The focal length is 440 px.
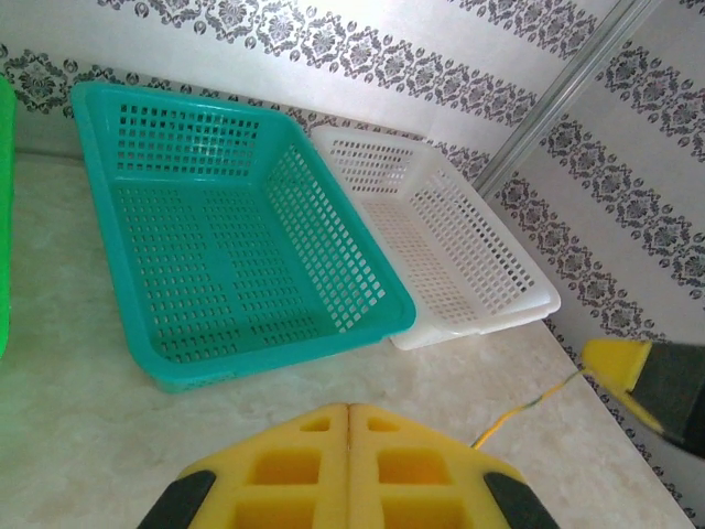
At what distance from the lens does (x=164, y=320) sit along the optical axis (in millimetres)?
415

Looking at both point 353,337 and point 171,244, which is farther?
point 171,244

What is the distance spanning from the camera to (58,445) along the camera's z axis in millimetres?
315

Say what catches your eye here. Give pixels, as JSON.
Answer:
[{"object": "thin yellow wire strand", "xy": [529, 405]}]

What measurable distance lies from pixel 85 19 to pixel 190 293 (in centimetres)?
29.5

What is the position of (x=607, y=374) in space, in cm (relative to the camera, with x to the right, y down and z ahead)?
(16.4, 6.6, 26.9)

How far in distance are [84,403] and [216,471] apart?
343 millimetres

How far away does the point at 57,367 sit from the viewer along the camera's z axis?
1.147 ft

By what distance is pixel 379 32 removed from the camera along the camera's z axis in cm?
56.5

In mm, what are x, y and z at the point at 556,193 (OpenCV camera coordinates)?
(386, -136, 785)

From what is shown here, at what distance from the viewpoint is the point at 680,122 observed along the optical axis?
2.065 feet

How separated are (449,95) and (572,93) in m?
0.233

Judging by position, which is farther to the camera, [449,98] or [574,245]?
[574,245]

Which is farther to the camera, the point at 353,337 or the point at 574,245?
the point at 574,245

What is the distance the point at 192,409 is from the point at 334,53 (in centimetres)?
46.1

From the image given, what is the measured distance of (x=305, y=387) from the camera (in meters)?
0.441

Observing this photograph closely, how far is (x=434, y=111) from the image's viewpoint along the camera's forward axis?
710mm

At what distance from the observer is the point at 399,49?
1.952 ft
